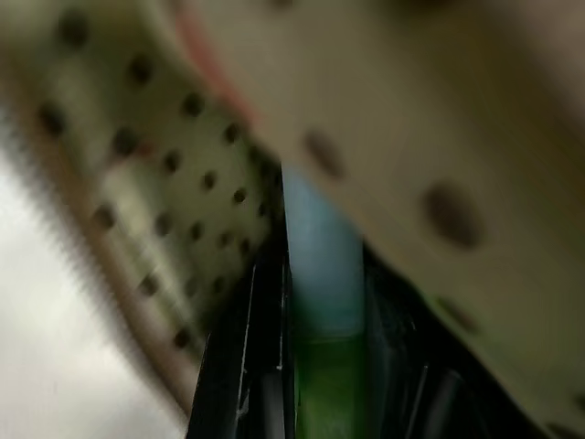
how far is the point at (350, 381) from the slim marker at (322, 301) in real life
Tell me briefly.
21 mm

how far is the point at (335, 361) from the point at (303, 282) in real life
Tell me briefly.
20 mm

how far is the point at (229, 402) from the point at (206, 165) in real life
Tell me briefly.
40 mm

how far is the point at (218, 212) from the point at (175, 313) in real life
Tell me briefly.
21 mm

